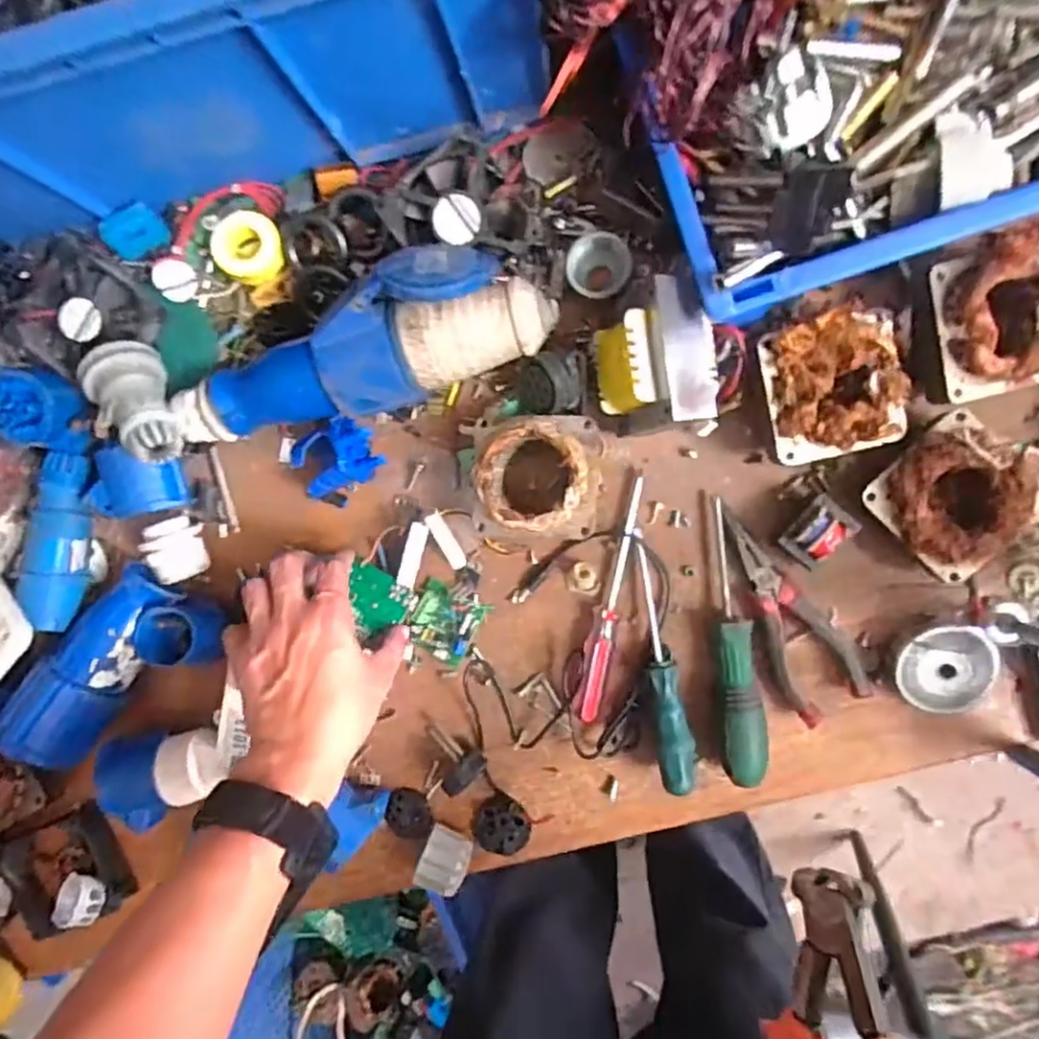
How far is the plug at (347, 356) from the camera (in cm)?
44.6
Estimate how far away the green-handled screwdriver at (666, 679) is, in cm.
46.4
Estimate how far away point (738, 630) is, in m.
0.446
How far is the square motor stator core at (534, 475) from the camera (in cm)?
45.6
